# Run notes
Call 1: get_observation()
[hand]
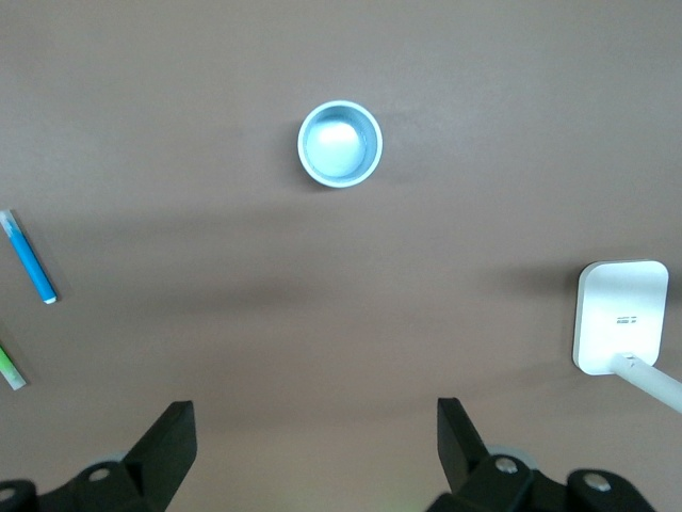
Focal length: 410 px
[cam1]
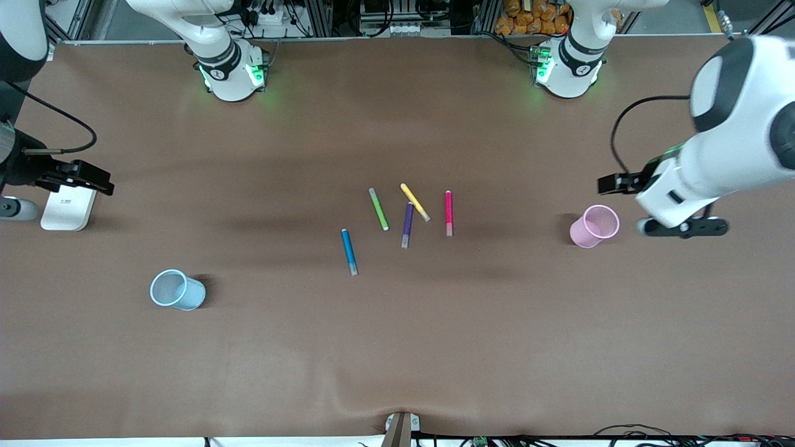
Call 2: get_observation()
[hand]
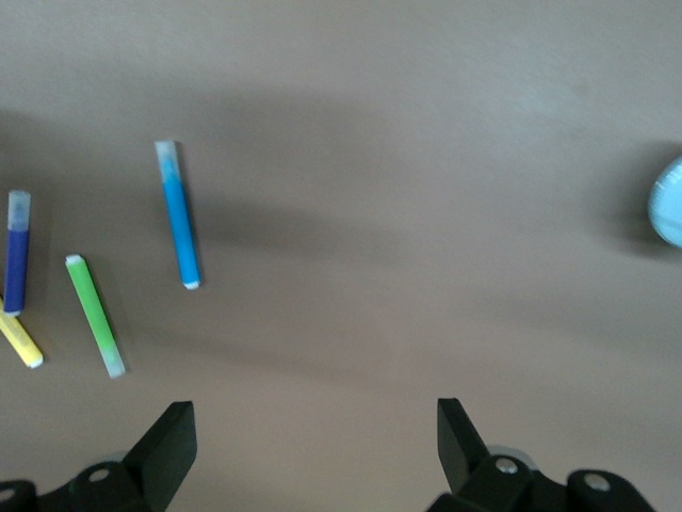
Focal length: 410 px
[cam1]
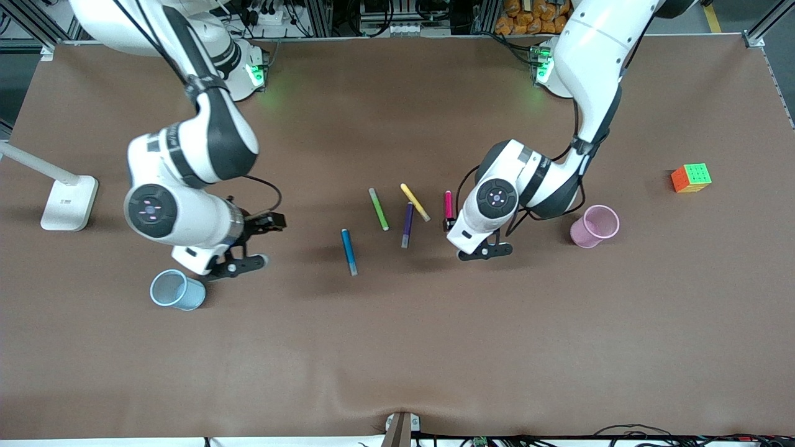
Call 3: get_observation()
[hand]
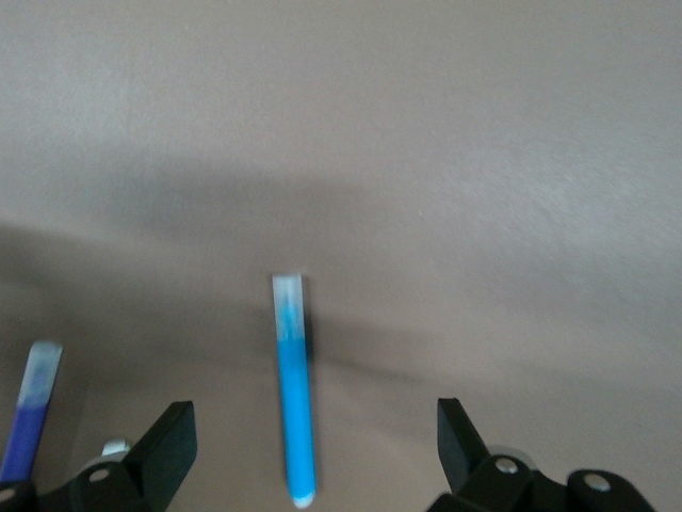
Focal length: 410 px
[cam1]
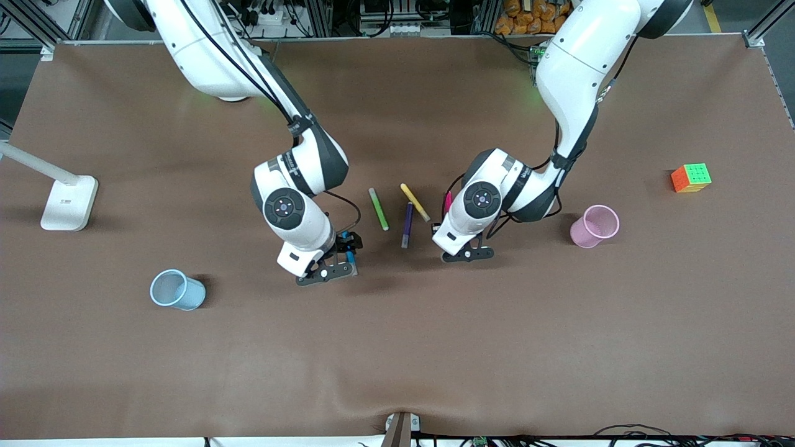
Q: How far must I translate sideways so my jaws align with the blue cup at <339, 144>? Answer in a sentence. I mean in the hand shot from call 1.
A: The left/right displacement of the blue cup at <339, 144> relative to the tool tip is 0.9 cm right.
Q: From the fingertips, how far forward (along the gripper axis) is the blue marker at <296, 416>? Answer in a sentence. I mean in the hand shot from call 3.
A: Along the tool axis, the blue marker at <296, 416> sits beyond the tool tip by 5.3 cm.
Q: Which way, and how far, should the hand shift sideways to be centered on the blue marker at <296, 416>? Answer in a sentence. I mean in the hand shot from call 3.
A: The TCP must translate sideways to align with the blue marker at <296, 416>, by 1.4 cm left.
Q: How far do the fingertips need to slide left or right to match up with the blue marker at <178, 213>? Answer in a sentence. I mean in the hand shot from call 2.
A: I need to move sideways to line up with the blue marker at <178, 213>, and the move is 12.9 cm left.
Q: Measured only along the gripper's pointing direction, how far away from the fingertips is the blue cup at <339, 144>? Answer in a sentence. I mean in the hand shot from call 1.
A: The approach-axis offset between the TCP and the blue cup at <339, 144> is 37.8 cm.
